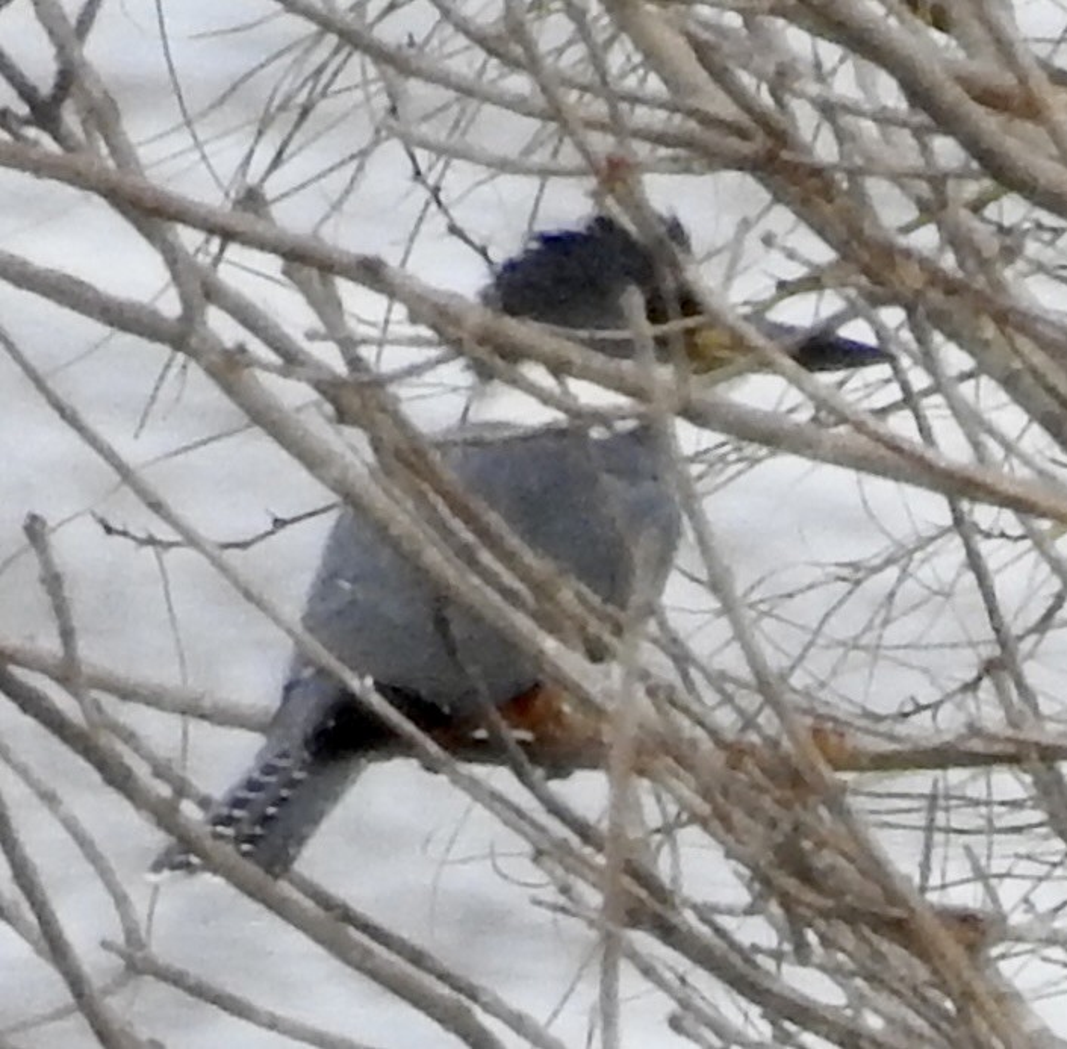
<question>Along the viewing direction, how far away is the spot at [839, 892]?</question>
<answer>around 83.0 cm</answer>
<question>Which one's nearer, the bird near [533, 500] or the spot at [1045, 394]?</question>
<answer>the spot at [1045, 394]</answer>
<question>Tell me the distance from the camera to the spot at [833, 367].</question>
<answer>around 113.0 cm</answer>
<question>Tell me the distance from the camera to the spot at [270, 812].</question>
<answer>around 111.5 cm</answer>
<question>Give the 3D distance separating the bird near [533, 500] and the spot at [839, 892].</question>
<answer>around 40.5 cm</answer>
